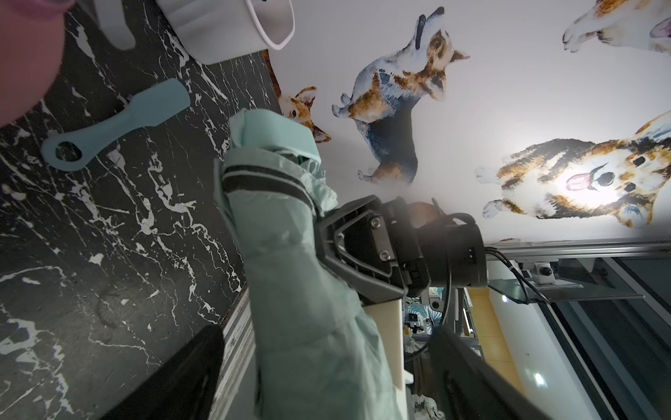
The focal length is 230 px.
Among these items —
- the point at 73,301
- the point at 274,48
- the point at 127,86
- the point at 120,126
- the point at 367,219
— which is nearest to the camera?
the point at 367,219

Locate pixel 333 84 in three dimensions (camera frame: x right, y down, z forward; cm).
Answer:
(1.4, -29.4, 60.9)

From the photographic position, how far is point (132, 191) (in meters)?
0.263

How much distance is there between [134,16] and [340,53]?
413 mm

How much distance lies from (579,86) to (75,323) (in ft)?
2.934

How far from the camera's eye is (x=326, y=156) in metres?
0.712

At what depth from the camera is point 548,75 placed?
0.509 metres

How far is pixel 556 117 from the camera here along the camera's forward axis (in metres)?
0.541

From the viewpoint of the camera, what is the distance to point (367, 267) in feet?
0.430

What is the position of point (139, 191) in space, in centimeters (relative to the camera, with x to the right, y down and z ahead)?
(-21.7, -1.4, 27.0)

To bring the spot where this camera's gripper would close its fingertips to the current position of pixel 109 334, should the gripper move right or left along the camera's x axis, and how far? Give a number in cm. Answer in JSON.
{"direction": "left", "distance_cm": 21.5}

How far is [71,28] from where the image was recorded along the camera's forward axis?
22.6 cm

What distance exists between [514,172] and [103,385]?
2.761 ft

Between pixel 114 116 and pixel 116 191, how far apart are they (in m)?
0.073

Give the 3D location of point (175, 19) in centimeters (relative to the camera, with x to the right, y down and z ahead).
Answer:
(-20.3, -23.2, 31.2)

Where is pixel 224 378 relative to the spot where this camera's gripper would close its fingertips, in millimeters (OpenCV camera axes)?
(-155, 194, 257)

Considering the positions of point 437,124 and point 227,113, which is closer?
point 227,113

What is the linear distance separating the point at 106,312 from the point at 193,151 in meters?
0.208

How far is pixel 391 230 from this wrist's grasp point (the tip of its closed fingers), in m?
0.103

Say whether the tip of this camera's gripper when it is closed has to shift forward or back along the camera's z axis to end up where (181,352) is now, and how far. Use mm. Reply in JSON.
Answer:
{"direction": "back", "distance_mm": 21}

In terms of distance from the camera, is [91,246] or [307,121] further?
[307,121]

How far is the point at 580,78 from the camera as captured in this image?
50.0 cm

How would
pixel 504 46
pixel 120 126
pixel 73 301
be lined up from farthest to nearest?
pixel 504 46, pixel 120 126, pixel 73 301

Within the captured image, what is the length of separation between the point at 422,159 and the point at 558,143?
1.014 feet

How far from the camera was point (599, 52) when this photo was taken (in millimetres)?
475

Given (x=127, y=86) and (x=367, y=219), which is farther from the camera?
(x=127, y=86)

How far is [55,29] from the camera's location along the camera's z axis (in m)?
0.123
